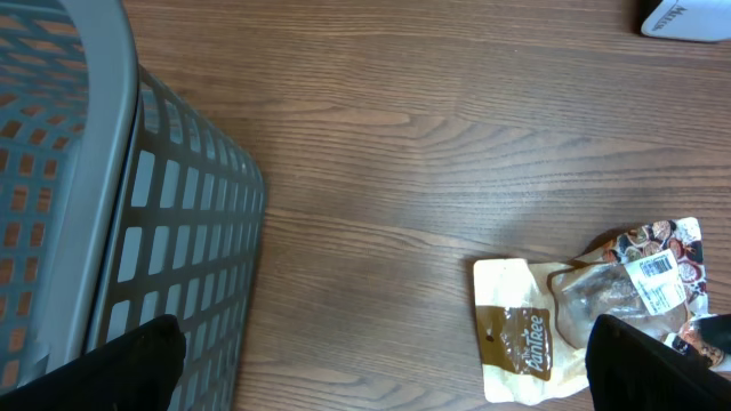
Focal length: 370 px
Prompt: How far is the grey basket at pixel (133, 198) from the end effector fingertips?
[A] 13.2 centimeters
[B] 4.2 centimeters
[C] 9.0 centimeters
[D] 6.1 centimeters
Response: [A] 13.2 centimeters

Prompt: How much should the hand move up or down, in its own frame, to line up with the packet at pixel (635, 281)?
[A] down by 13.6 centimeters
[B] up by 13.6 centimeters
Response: [A] down by 13.6 centimeters

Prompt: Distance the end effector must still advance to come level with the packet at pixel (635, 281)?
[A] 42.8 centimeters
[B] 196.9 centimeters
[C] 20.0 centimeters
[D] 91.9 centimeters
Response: [C] 20.0 centimeters

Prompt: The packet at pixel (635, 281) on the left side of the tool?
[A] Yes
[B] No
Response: [B] No

